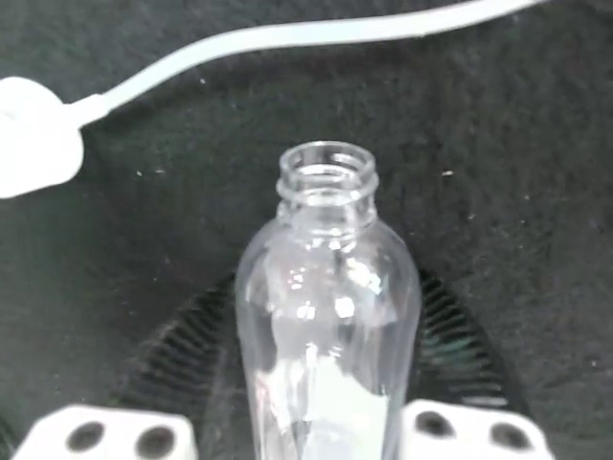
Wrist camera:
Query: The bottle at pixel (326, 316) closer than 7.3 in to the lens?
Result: Yes
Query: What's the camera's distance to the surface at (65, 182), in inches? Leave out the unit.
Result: 4.6
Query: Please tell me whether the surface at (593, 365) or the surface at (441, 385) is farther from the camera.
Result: surface at (593, 365)
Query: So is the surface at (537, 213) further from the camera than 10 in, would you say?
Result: No
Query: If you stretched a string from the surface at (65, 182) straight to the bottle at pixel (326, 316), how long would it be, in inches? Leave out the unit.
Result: 3.0
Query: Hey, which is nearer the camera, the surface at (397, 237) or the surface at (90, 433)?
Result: surface at (90, 433)
